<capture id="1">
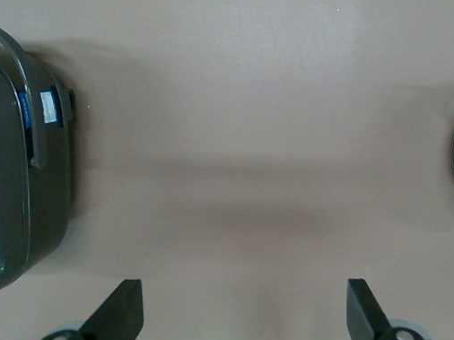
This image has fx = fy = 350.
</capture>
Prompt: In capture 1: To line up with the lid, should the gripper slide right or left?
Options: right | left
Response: left

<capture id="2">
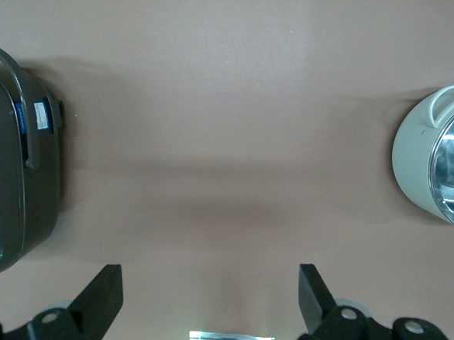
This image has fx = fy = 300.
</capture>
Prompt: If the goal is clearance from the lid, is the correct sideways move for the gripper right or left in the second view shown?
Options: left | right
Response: right

